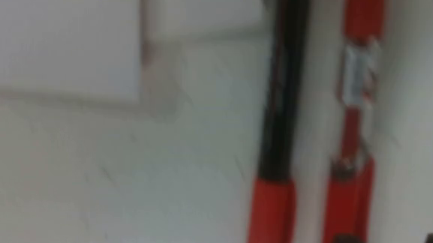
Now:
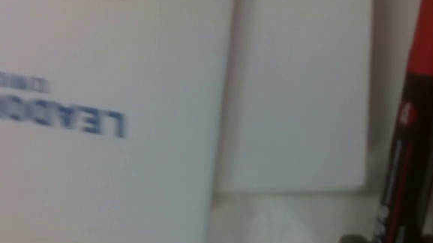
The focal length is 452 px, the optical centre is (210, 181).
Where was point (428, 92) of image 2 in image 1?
out of view
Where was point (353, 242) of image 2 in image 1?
on the gripper
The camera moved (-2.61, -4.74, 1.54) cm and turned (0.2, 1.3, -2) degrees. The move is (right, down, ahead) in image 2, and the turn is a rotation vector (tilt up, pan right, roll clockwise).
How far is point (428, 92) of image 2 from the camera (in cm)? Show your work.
Match in image 1: out of view, so can't triangulate
Estimated depth ≈ 10.8 cm
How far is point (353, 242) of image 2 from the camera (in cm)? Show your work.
Match in image 1: it moves with the camera, so can't triangulate
Estimated depth ≈ 10.6 cm
